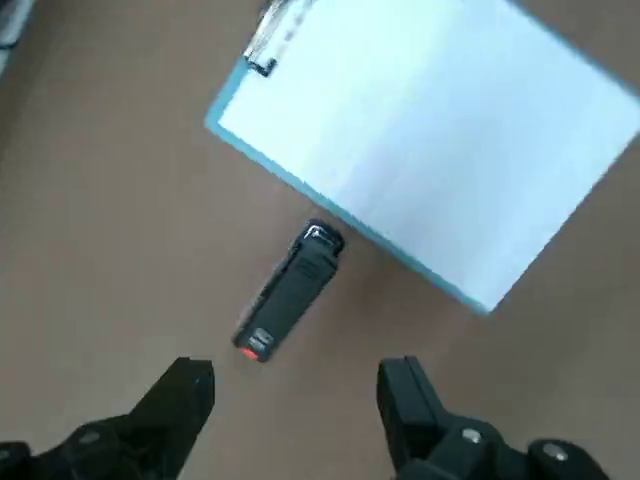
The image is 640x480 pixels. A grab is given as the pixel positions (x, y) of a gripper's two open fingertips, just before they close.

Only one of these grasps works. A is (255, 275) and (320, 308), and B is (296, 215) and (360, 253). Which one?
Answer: A

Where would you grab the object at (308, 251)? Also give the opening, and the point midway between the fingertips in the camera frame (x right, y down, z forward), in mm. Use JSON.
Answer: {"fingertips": [[255, 277], [314, 315]], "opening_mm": 57, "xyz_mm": [-31, 43, 317]}

